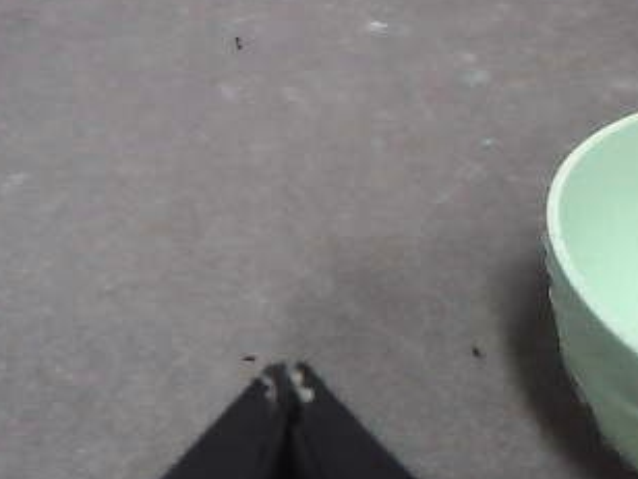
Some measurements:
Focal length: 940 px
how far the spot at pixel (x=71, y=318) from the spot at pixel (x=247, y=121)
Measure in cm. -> roughly 15.0 cm
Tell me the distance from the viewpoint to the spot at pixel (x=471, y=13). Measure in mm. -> roughly 540 mm
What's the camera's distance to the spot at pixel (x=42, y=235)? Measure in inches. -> roughly 14.6 in
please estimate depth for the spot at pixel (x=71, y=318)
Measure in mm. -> roughly 329 mm
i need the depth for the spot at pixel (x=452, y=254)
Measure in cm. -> roughly 35.5 cm
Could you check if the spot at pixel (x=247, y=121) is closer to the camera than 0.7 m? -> yep
